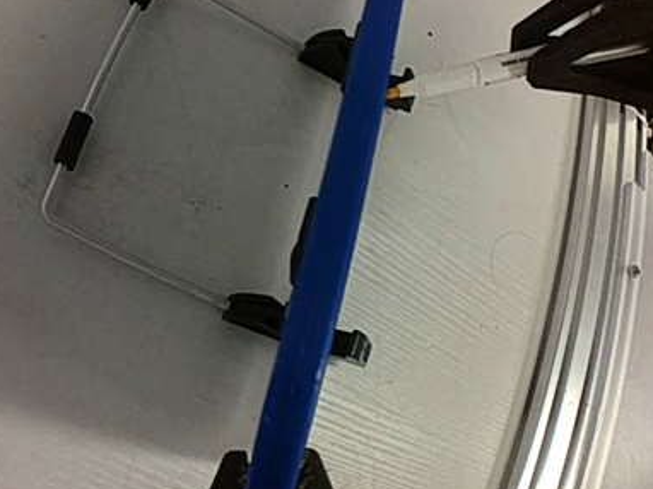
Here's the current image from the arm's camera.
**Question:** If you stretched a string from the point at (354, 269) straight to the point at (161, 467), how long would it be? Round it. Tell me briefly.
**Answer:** 14 cm or so.

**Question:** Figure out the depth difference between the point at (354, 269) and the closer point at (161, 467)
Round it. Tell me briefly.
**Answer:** My estimate is 7 cm.

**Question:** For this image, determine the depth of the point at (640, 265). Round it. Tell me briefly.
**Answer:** I'd say 44 cm.

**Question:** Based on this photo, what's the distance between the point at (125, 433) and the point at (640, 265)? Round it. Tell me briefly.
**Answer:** I get 41 cm.

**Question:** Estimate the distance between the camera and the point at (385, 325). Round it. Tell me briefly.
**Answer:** Approximately 32 cm.

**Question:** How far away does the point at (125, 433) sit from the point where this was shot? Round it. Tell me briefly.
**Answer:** About 24 cm from the camera.

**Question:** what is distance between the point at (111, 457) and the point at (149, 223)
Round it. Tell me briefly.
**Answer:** Just about 11 cm.

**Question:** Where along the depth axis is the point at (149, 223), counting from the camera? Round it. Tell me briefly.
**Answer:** The depth is 26 cm.

